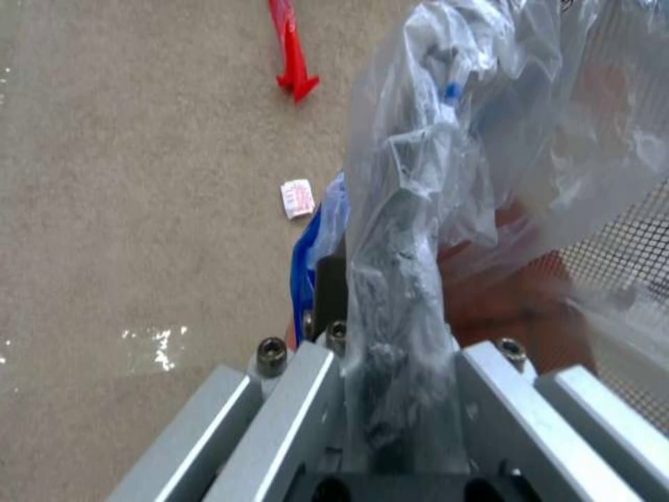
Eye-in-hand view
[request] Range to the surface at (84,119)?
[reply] 18.7 inches
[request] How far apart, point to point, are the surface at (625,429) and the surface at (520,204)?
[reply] 4.4 inches
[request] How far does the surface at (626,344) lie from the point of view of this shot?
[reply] 7.0 inches
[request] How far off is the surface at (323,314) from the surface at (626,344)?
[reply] 6.7 inches
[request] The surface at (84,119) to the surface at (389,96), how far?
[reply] 20.7 inches
